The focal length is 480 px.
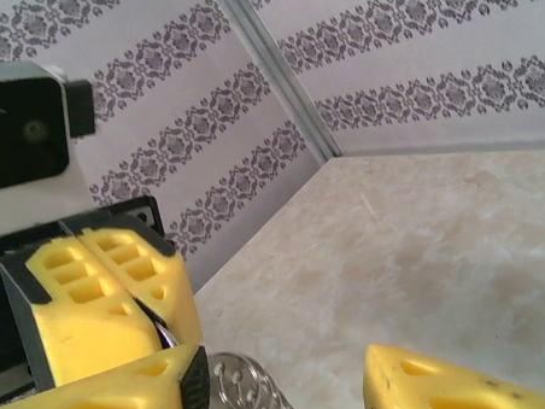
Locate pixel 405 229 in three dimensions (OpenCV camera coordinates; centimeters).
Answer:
(17.0, 3.2, 60.2)

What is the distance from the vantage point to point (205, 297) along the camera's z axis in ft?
2.522

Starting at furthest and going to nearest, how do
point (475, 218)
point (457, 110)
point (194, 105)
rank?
point (194, 105) → point (457, 110) → point (475, 218)

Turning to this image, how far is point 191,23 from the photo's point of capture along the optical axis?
0.817 meters

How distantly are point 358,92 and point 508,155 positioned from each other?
11.29 inches

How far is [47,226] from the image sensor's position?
7.53 inches

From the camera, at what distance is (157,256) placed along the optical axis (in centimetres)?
16.9

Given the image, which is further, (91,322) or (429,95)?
(429,95)

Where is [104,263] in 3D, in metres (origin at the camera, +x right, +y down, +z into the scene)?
(-0.057, 0.020, 0.163)

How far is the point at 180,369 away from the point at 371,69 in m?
0.725

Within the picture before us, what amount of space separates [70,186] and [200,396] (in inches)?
5.74

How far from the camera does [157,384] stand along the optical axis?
7.5cm

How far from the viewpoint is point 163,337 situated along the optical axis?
140mm

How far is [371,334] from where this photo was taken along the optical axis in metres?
0.492

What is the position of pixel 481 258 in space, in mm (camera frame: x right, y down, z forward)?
(216, 56, 486)

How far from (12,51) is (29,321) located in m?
0.666

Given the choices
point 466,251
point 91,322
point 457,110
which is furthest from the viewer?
point 457,110

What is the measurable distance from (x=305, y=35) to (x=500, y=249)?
19.44 inches

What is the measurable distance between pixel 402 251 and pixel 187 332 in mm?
458

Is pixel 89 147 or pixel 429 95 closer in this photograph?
pixel 429 95

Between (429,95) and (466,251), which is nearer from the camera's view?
(466,251)

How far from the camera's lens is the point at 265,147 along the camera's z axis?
0.911m

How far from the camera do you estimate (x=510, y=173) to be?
1.866 ft
